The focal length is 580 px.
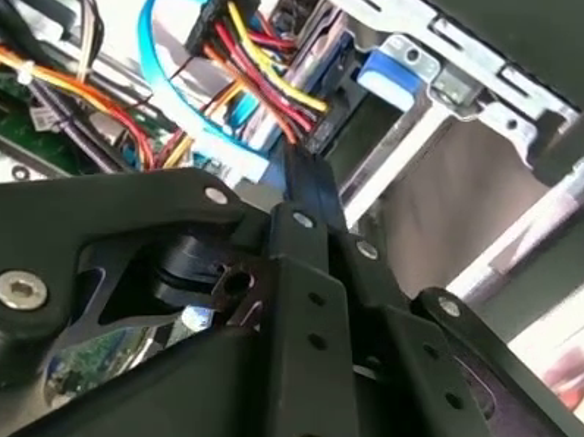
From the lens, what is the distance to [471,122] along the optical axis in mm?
301

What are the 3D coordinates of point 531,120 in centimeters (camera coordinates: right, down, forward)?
(6.7, -2.8, 16.7)

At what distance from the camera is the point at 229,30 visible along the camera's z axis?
6.71 inches

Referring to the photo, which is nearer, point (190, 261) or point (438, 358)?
point (438, 358)

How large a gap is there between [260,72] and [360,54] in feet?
0.097

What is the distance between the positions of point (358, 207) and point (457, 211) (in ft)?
0.291

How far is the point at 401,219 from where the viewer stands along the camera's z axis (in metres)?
0.321

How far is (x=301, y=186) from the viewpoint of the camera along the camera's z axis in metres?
0.154

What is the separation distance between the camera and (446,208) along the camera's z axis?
277mm

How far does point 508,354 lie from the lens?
117 millimetres

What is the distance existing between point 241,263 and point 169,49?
0.240 meters

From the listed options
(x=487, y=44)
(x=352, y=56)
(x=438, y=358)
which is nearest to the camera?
(x=438, y=358)

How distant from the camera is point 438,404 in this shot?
0.274ft

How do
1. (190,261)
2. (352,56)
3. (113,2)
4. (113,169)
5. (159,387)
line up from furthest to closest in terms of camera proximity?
(113,2)
(113,169)
(352,56)
(190,261)
(159,387)

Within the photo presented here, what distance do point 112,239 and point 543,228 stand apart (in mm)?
131

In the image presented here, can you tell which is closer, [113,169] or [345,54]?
[345,54]

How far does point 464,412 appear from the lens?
0.085m

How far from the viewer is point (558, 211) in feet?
0.560

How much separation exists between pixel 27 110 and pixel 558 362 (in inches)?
15.60

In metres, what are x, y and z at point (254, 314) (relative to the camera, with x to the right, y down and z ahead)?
(-0.006, 0.016, 0.098)

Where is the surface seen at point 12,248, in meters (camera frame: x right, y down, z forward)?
(-0.039, 0.004, 0.079)

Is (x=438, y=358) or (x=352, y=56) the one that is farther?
(x=352, y=56)

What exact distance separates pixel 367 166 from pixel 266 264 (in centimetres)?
8.9
